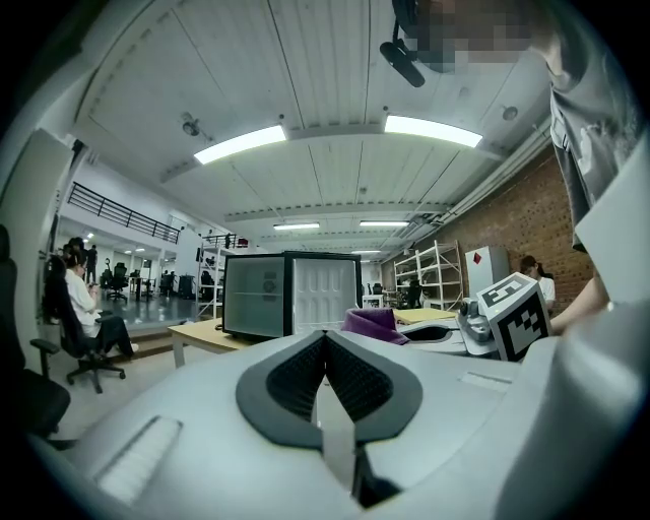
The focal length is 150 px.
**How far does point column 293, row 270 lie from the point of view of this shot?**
It's roughly 72.4 centimeters from the lens.

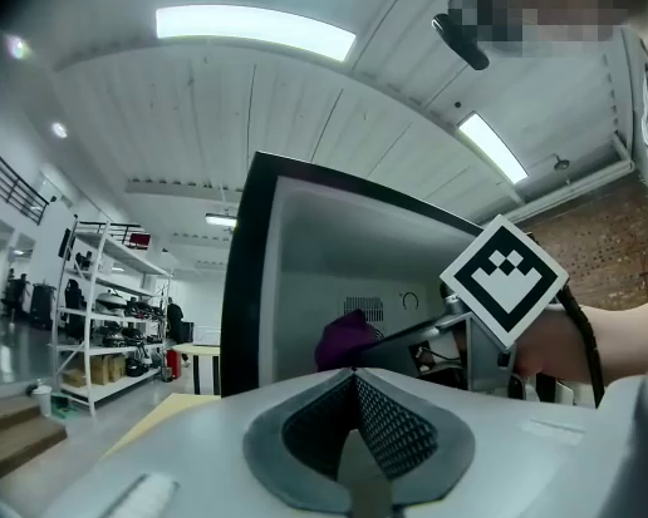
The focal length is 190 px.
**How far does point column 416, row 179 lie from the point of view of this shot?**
It's roughly 228.2 centimeters from the lens.

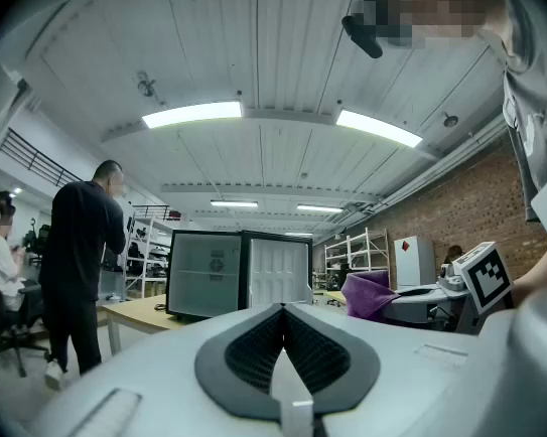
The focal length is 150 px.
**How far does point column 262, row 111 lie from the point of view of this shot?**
It's roughly 166.2 centimeters from the lens.

